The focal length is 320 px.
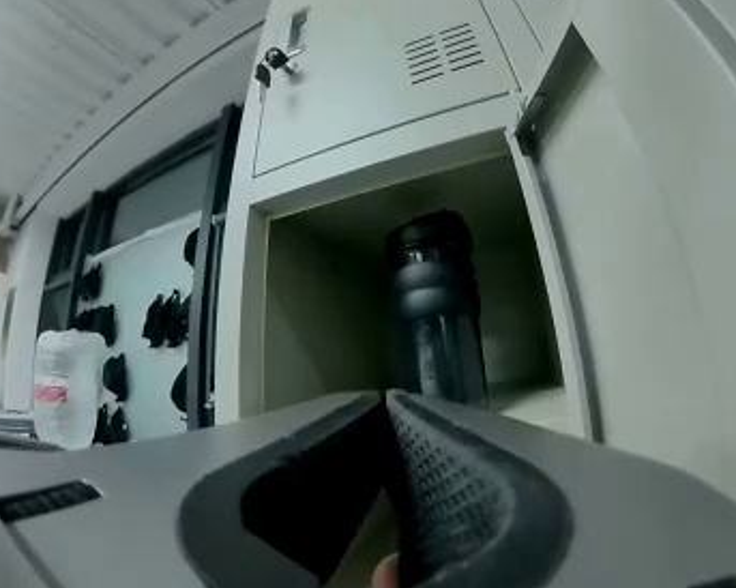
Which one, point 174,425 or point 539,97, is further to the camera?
point 174,425

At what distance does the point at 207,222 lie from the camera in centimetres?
148.0

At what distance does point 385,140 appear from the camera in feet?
0.831

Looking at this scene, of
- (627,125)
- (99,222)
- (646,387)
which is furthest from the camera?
(99,222)

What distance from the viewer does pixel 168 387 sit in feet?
5.172

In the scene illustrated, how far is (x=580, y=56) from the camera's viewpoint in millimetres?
123

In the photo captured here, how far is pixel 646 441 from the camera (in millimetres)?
132

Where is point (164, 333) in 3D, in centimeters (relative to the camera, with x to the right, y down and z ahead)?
(-106.7, 23.9, 159.2)

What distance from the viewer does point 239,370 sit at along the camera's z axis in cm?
27.6

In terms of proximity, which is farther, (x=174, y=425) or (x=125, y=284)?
(x=125, y=284)

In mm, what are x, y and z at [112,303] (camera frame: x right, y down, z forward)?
(-1777, 133, 1985)

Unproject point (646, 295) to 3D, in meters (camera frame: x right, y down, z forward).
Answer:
(0.132, 0.006, 0.127)

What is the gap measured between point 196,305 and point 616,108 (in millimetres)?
1578

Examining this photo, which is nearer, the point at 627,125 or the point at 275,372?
the point at 627,125

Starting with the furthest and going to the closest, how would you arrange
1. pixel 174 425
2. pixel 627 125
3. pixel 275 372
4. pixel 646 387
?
pixel 174 425
pixel 275 372
pixel 646 387
pixel 627 125

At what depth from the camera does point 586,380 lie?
174 millimetres

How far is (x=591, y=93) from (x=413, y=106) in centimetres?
15.5

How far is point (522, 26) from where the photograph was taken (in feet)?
0.698

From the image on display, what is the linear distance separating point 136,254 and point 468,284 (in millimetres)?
2352

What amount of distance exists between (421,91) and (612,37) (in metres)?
0.180

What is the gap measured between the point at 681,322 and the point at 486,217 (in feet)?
1.065

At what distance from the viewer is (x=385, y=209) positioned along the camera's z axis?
0.335 metres

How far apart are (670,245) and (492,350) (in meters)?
0.508
